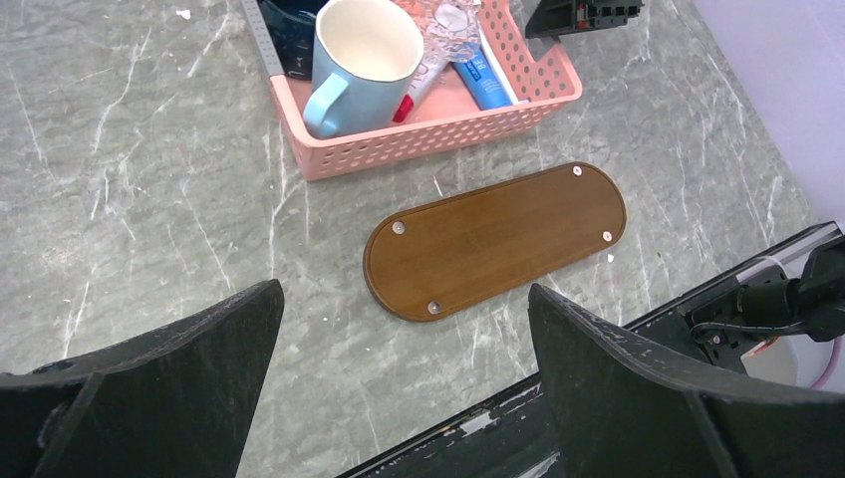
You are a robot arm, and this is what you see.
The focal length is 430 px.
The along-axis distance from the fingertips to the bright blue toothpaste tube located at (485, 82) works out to 0.349 metres.
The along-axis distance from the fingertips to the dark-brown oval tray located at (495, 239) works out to 0.182 metres.
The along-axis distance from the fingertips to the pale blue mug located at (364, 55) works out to 0.250 metres.
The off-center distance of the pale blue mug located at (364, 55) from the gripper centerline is 0.042 metres left.
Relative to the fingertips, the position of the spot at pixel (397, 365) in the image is lower.
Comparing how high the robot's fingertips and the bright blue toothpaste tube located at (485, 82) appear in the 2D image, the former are lower.
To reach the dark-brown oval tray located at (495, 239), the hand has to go right.
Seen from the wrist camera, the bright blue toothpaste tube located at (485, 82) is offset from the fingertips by 0.073 metres right.
